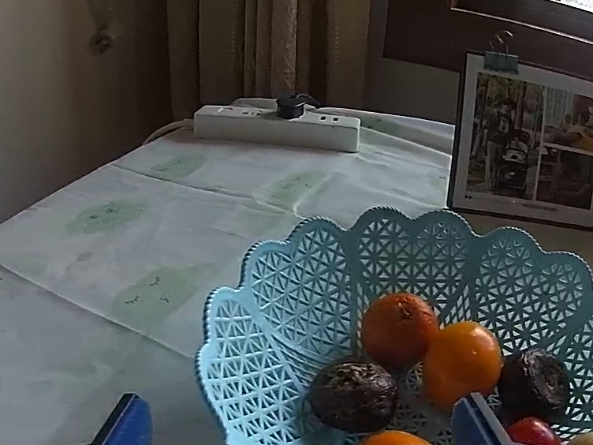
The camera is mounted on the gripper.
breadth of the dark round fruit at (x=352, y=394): 4 cm
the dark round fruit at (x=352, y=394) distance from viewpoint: 20 cm
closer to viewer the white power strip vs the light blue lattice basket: the light blue lattice basket
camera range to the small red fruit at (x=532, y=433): 18 cm
